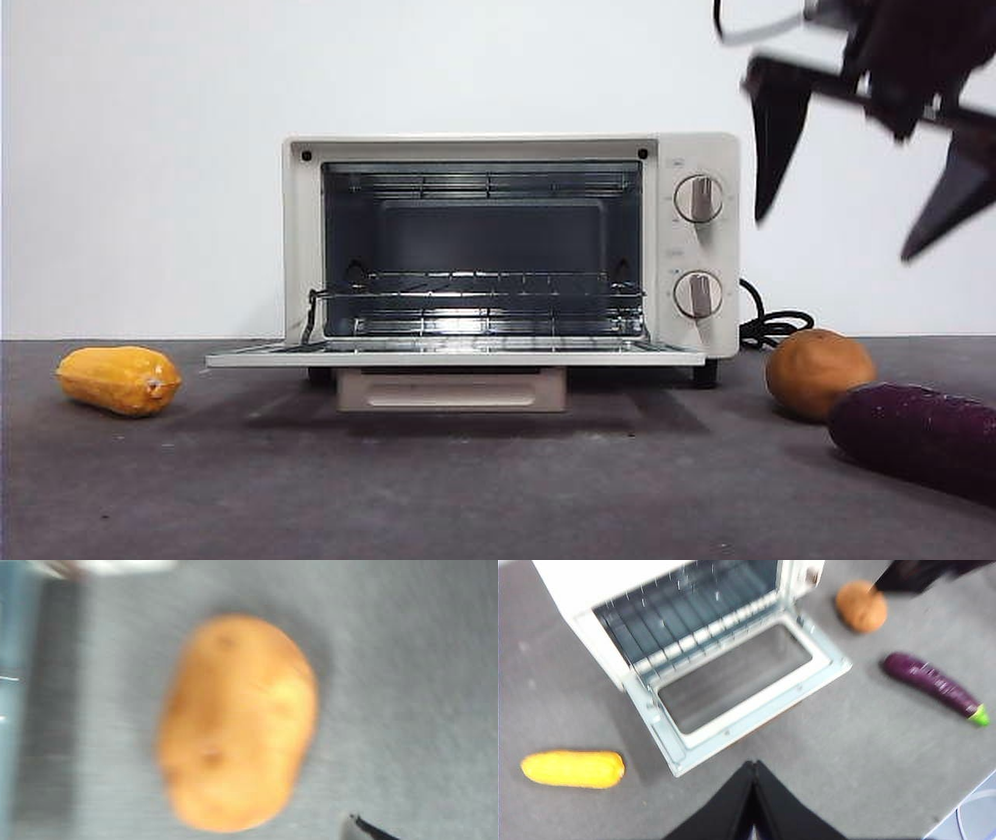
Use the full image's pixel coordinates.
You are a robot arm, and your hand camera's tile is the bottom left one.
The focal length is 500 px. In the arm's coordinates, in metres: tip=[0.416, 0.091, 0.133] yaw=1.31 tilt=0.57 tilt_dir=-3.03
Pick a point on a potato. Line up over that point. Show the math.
Potato: pixel (236, 724)
Spot straight below the gripper: (214, 819)
Offset right in the picture ≈ 0.010 m
Offset up in the picture ≈ 0.037 m
Picture right, in the arm's axes = (cos(yaw), sin(yaw)) = (cos(1.31), sin(1.31)) = (0.258, 0.966)
Picture up, in the arm's axes = (-sin(yaw), cos(yaw)) = (-0.966, 0.258)
Move = offset right × picture right + offset up × picture up = 0.010 × (0.258, 0.966) + 0.037 × (-0.966, 0.258) = (-0.033, 0.019) m
Target = tip + move = (0.416, 0.091) + (-0.033, 0.019) = (0.383, 0.110) m
Distance to move = √((-0.033)² + 0.019²) = 0.038 m
Lined up to begin with (within 0.02 m)? 0.038 ≥ 0.02, so no
